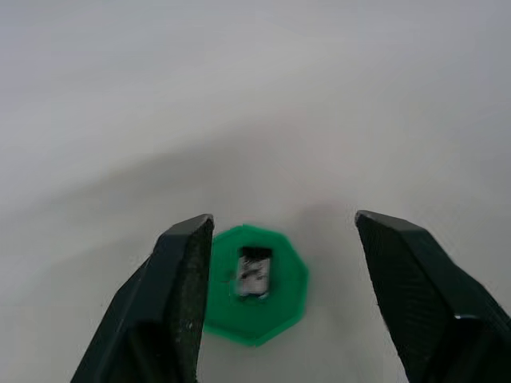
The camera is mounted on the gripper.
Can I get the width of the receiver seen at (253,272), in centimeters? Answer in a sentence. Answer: The real-world width of the receiver seen at (253,272) is close to 1.3 centimeters.
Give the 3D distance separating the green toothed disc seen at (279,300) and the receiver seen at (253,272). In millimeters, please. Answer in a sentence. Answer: A straight line from the green toothed disc seen at (279,300) to the receiver seen at (253,272) would be 14 millimeters long.
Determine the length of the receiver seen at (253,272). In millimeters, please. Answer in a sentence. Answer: Along its longest axis, the receiver seen at (253,272) measures 20 millimeters.
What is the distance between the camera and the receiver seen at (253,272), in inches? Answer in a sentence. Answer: The estimated depth of the receiver seen at (253,272) from the camera is 4.9 inches.
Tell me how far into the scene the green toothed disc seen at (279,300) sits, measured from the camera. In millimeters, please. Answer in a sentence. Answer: Seen from the camera, the green toothed disc seen at (279,300) lies at a depth of 119 millimeters.
